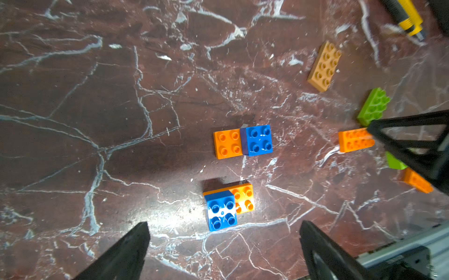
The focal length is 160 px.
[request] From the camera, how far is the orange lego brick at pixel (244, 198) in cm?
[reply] approximately 19.8 centimeters
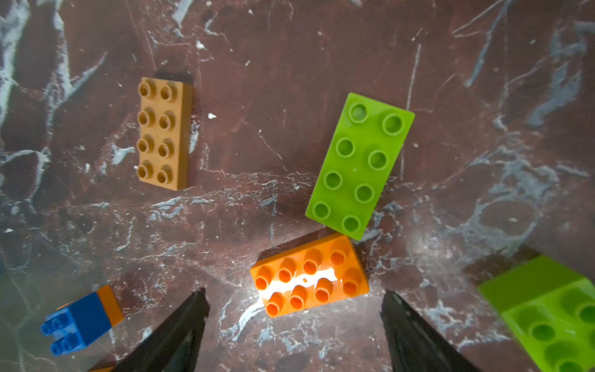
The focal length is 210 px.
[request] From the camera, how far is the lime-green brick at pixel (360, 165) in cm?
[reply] approximately 10.3 centimeters
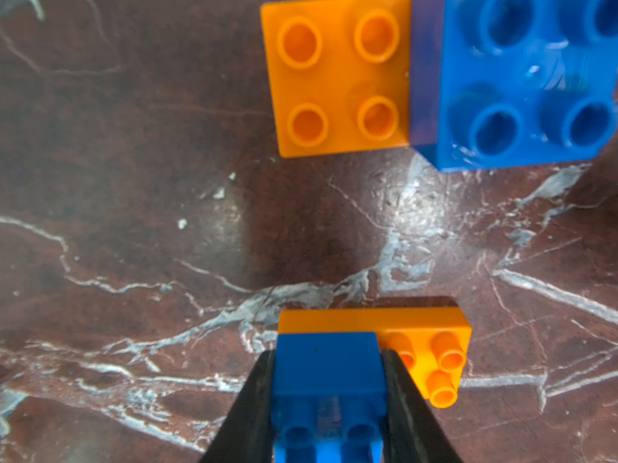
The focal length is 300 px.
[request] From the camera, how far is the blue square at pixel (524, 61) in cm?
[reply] approximately 5.0 centimeters
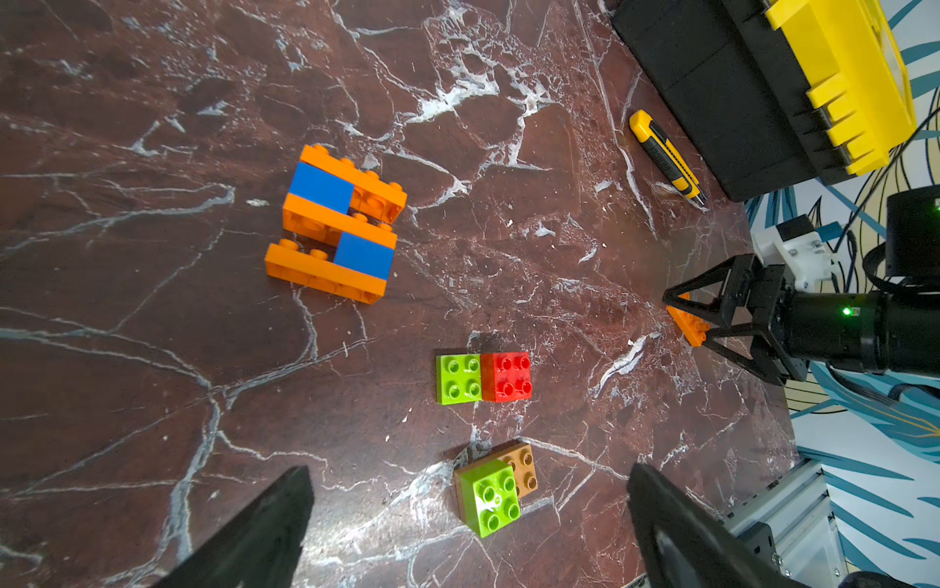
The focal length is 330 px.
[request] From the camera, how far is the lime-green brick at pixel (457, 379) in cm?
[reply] approximately 23.5 centimeters
